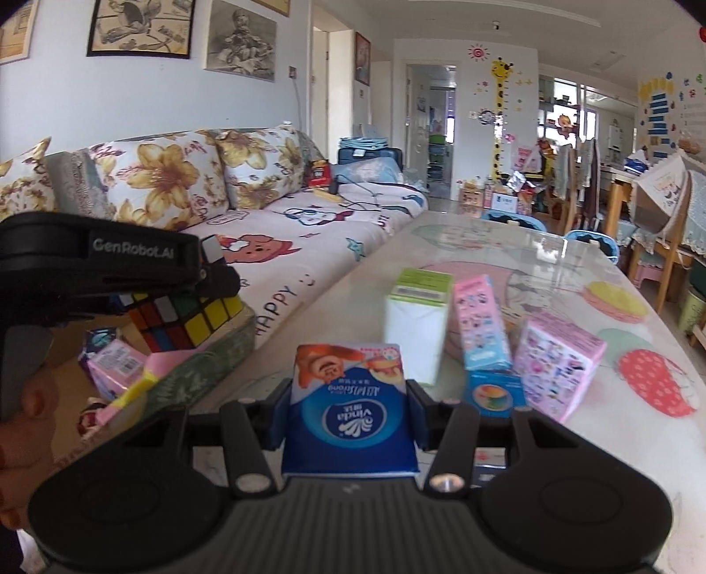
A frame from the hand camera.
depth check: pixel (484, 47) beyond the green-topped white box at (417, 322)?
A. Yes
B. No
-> A
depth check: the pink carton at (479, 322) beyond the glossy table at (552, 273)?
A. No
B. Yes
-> A
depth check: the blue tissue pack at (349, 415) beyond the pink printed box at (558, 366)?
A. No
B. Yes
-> A
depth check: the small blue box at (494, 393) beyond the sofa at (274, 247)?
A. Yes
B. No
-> B
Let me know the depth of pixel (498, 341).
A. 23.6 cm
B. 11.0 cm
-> A
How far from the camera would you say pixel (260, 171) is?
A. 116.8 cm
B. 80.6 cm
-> A
